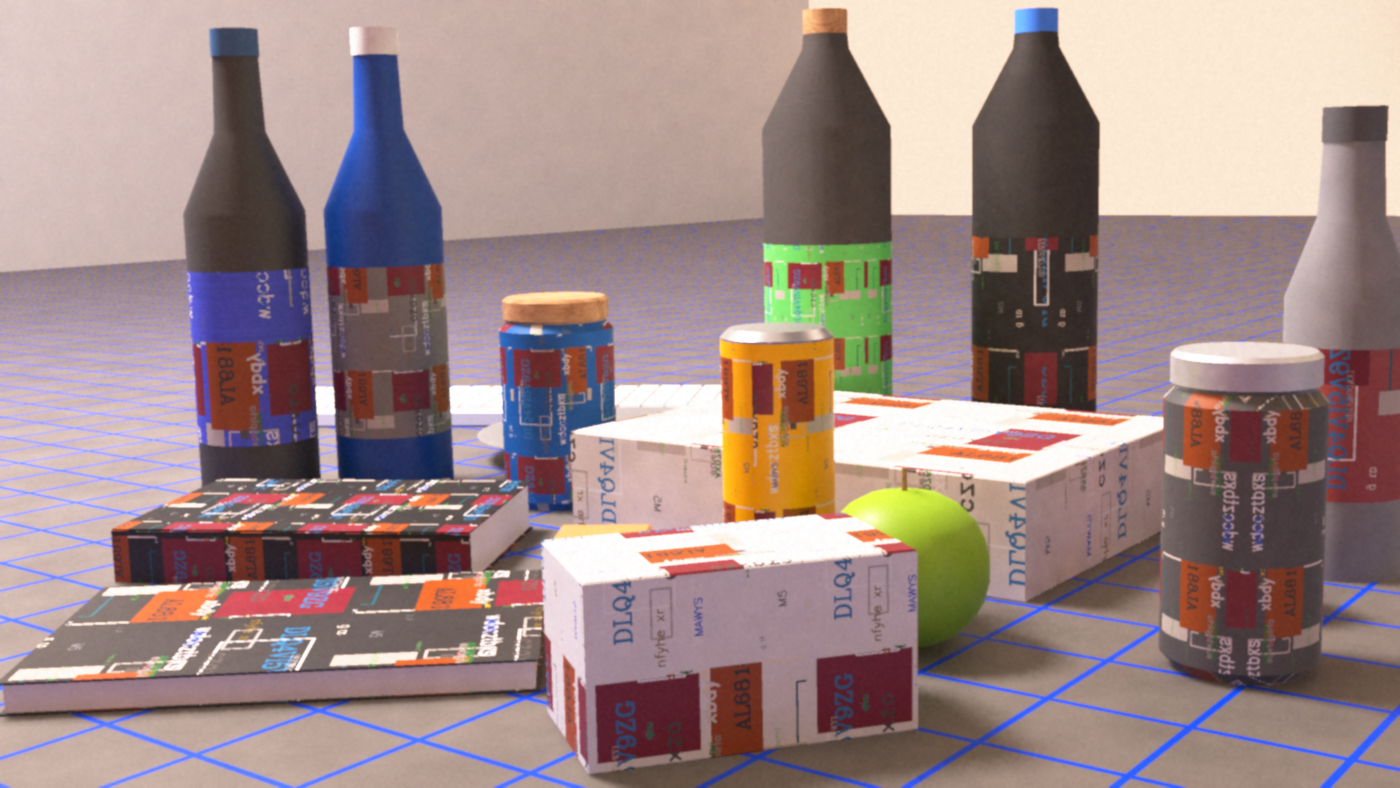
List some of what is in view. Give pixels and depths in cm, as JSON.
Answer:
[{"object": "jar", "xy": [553, 386], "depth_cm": 96.8}]

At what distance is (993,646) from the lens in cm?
69.4

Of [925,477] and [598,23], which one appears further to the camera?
[598,23]

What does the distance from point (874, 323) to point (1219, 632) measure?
47.3cm

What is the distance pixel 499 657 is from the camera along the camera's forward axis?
0.65m

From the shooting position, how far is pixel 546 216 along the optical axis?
5.03 m

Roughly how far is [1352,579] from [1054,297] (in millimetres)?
357

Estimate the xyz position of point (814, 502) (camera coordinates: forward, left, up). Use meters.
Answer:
(0.737, -0.053, -0.050)

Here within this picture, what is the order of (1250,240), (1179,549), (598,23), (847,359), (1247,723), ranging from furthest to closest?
(598,23), (1250,240), (847,359), (1179,549), (1247,723)

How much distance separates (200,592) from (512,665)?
0.651 feet

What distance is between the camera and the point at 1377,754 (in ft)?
1.84

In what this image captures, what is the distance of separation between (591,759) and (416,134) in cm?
419.2

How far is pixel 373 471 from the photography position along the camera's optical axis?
102.8 centimetres

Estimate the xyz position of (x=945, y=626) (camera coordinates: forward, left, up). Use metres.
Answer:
(0.671, -0.103, -0.098)

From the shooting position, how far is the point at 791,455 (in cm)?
72.9

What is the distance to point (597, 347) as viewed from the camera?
3.204 ft

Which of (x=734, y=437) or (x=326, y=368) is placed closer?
(x=734, y=437)

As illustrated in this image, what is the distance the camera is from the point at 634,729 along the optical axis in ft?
1.84
